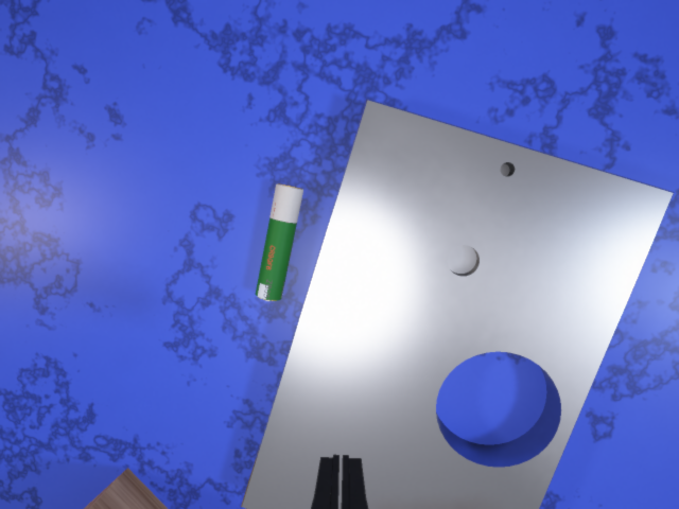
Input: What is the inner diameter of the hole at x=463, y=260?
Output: Around 1.1 centimetres.
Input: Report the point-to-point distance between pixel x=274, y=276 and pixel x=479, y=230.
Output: Around 7.6 centimetres.
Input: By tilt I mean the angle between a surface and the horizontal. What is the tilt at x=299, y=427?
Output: Around 0 deg.
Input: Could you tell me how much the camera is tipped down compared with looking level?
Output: Around 81 deg.
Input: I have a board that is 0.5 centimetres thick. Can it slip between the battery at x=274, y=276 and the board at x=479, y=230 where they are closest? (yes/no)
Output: Yes.
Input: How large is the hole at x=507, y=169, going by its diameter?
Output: Around 0.5 centimetres.
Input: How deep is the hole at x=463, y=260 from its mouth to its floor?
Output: Around 0.5 centimetres.
